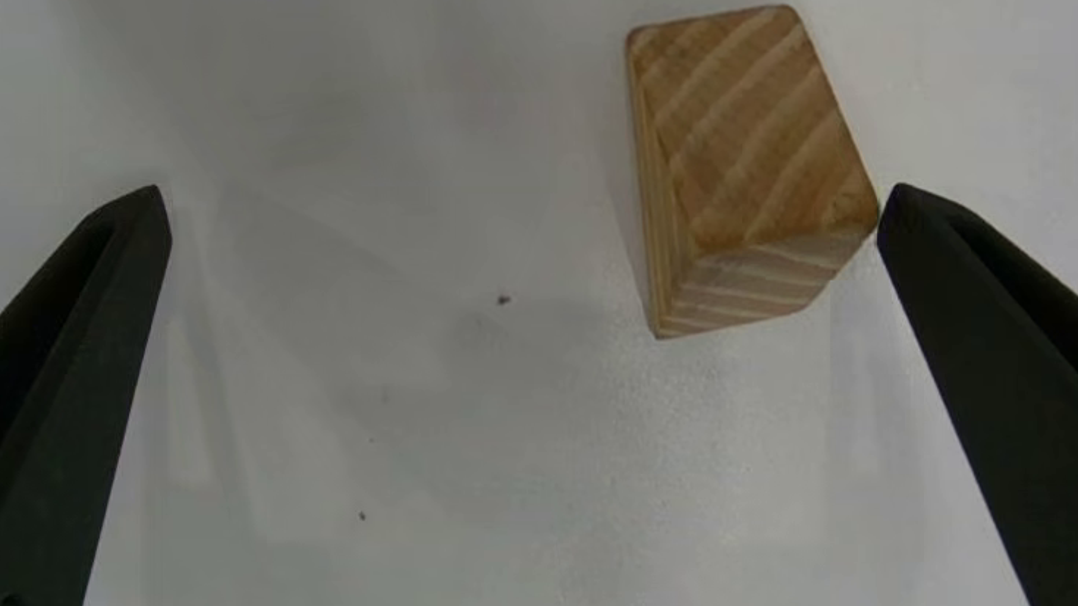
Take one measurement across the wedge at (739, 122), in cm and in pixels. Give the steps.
Actual size ≈ 4.7 cm
Opposite edges: (722, 13), (771, 319)
Size in the image = √((771 − 722)² + (319 − 13)²) = 310 px
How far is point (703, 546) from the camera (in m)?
0.17
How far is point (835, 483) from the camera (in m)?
0.17
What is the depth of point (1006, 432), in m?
0.10
